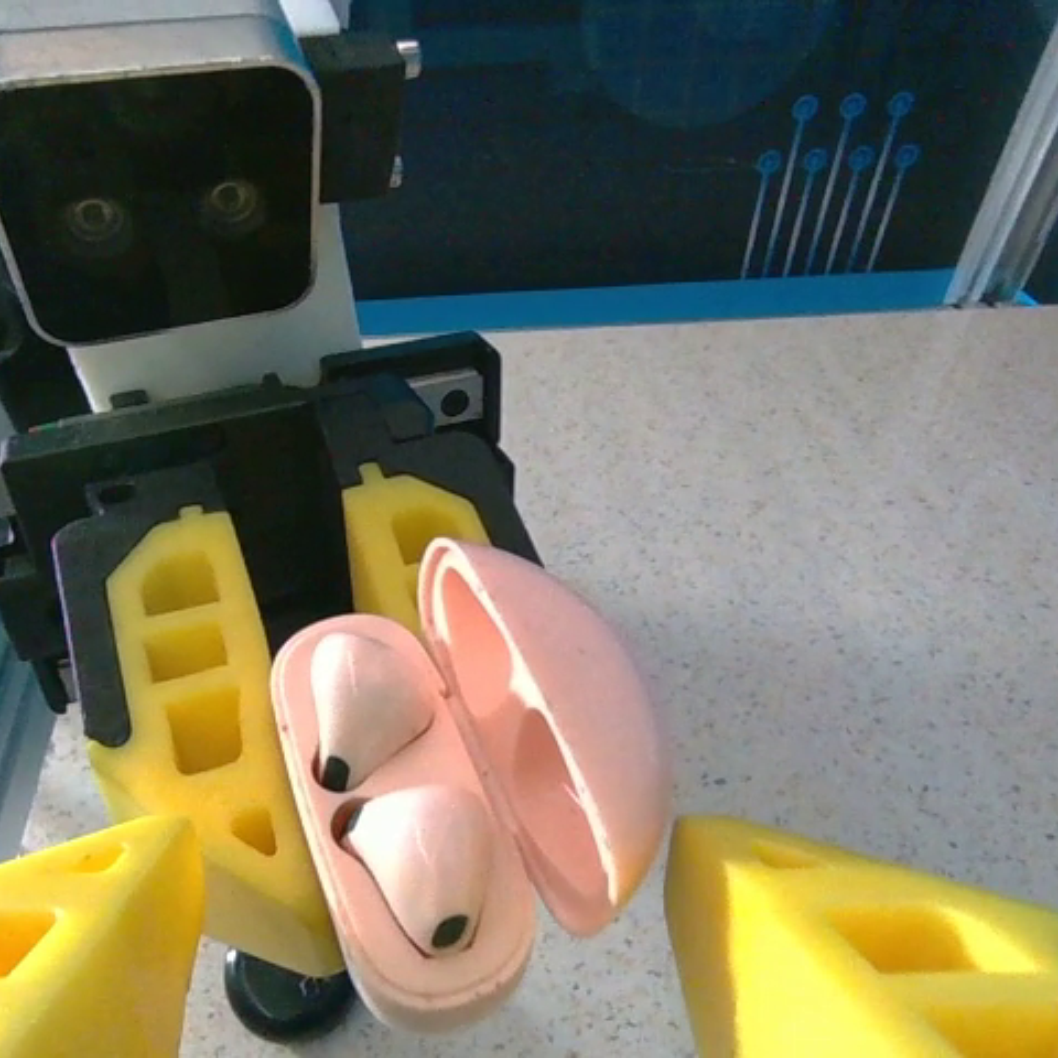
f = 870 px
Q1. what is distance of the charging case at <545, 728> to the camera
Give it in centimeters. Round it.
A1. about 9 cm

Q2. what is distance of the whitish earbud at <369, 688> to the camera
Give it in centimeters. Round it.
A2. about 10 cm

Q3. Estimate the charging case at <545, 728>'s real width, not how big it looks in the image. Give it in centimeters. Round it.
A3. about 4 cm

